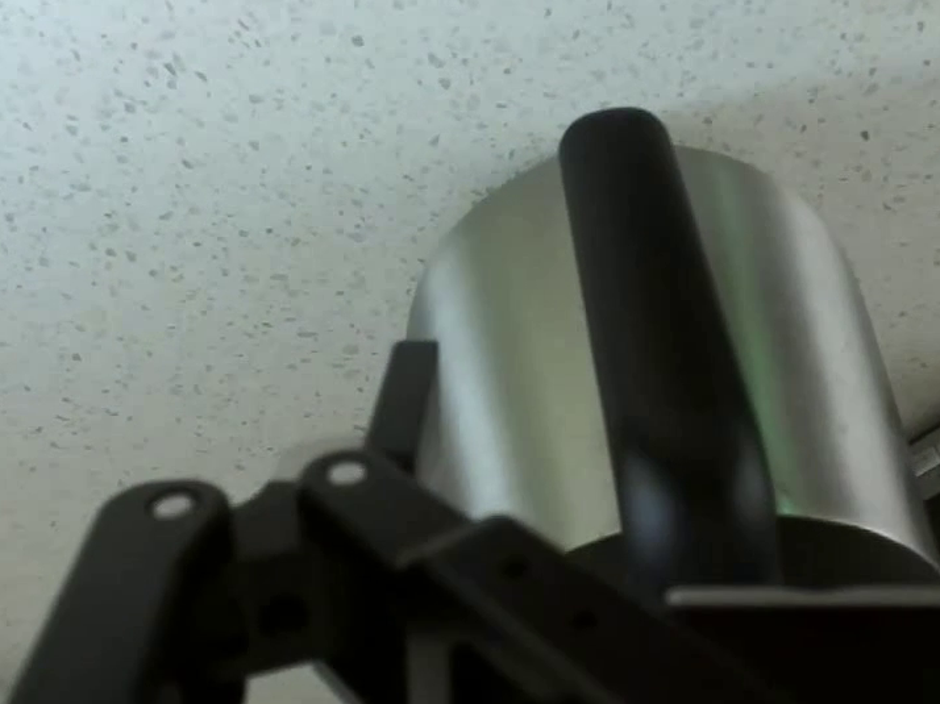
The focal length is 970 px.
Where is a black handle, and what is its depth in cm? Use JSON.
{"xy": [691, 477], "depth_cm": 17.5}
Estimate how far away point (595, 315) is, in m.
0.206
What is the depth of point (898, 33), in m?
0.288
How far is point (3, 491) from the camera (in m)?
0.397
